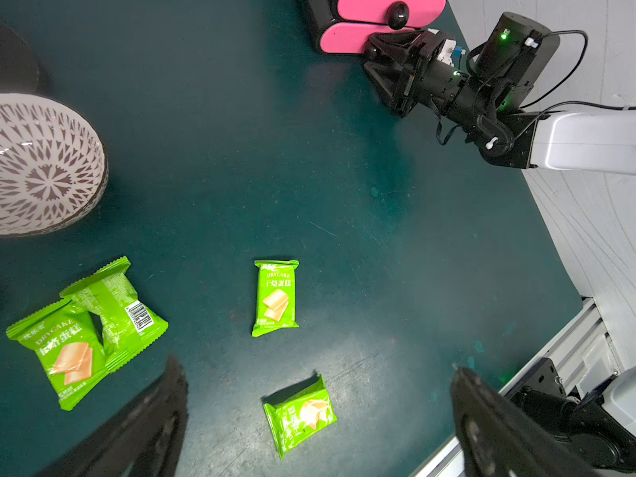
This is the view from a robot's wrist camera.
| the patterned bowl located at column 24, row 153 vertical offset from gripper line, end-effector frame (metres; count up as positive) | 0.037 |
| side offset from the gripper to the patterned bowl (metres; positive means right) | -0.272 |
| fingertip approach offset of the patterned bowl (metres) | 0.186 |
